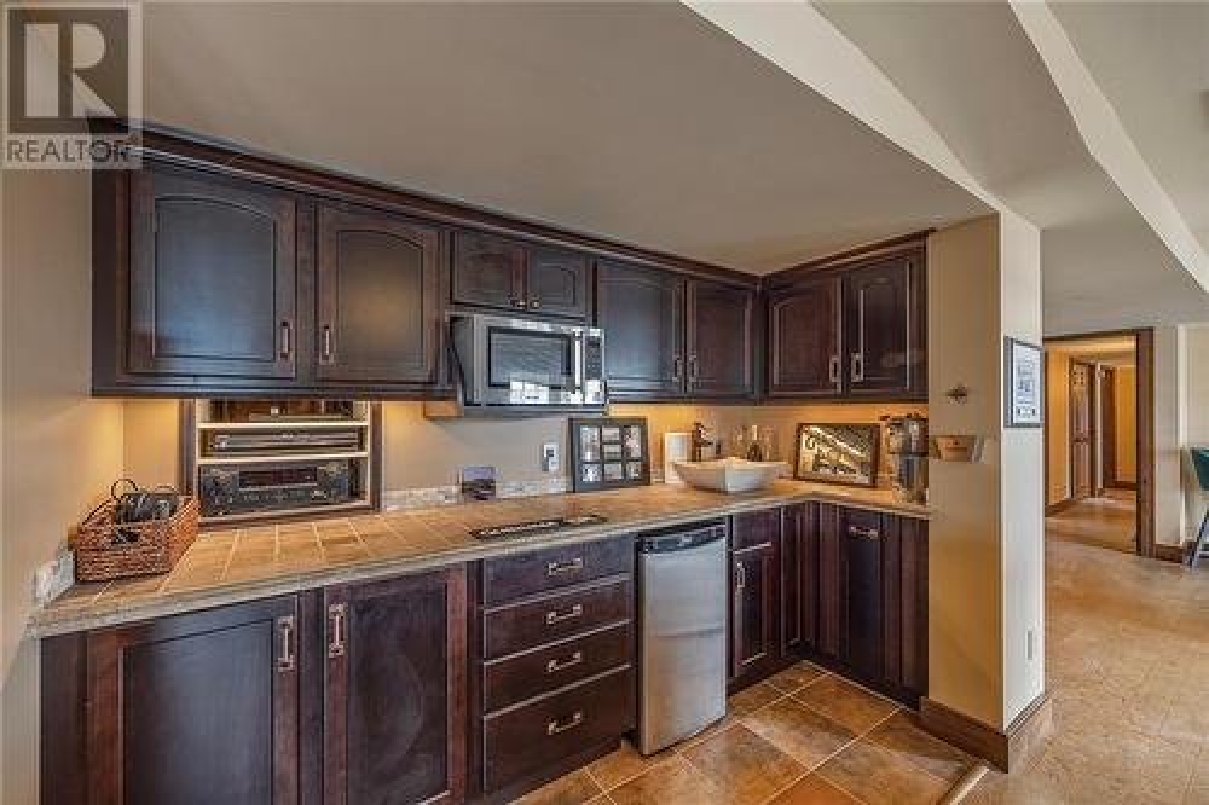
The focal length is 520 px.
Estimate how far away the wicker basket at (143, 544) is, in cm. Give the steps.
Edge pixels: (73, 543), (197, 533)
Actual span ≈ 32.7 cm
Apparent span = √((197 − 73)² + (543 − 533)²) = 124 px
Depth = focal length × actual span / apparent span = 520 × 32.7 / 124 = 137.1 cm
